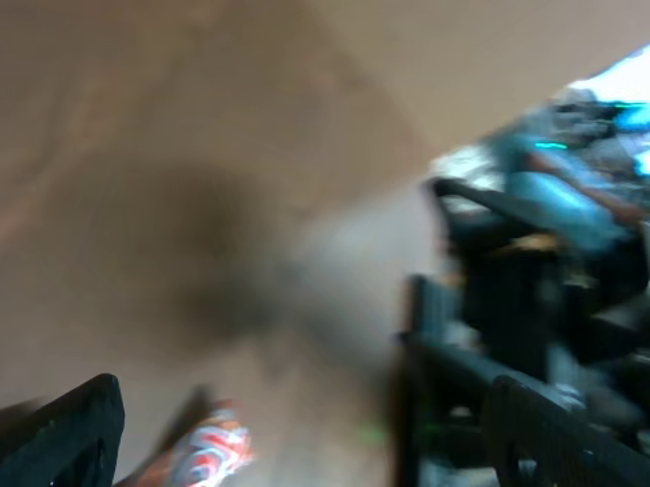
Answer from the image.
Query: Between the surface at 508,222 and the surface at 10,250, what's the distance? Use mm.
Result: Approx. 307 millimeters
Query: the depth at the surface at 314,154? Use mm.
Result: Approx. 528 millimeters
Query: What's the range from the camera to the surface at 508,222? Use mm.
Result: Approx. 279 millimeters
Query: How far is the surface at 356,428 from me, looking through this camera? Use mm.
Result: Approx. 408 millimeters
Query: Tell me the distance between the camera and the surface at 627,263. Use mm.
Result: Approx. 226 millimeters
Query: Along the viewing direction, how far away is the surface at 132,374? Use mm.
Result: Approx. 280 millimeters
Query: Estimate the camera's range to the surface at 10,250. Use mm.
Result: Approx. 255 millimeters
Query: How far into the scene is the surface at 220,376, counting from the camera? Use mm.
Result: Approx. 326 millimeters
